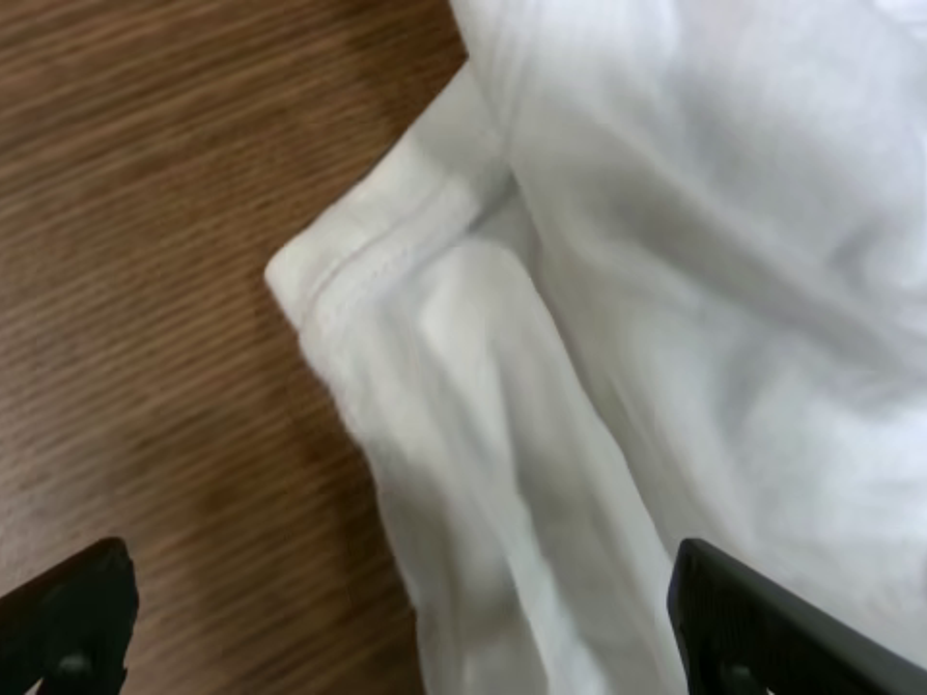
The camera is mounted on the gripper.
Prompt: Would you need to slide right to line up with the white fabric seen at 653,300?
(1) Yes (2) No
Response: 1

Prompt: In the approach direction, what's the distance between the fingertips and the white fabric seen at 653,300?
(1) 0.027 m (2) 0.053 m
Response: 2

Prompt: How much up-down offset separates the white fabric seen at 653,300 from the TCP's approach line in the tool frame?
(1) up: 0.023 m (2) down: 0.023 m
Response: 1

